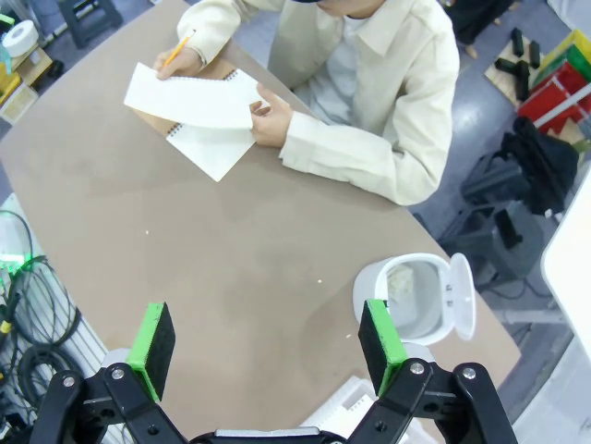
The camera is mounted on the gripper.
Q: please estimate depth for the paper @ [191, 96]
A: 53.8 centimetres, roughly.
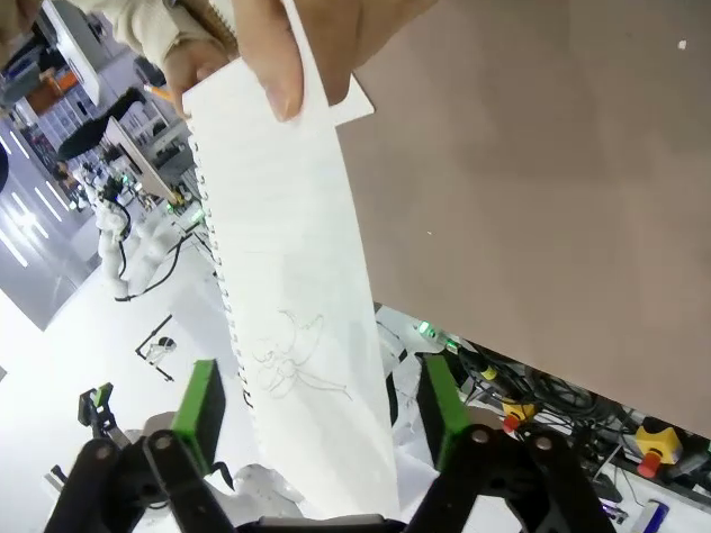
Q: please estimate depth for the spot at [116, 270]
A: 211.1 centimetres, roughly.
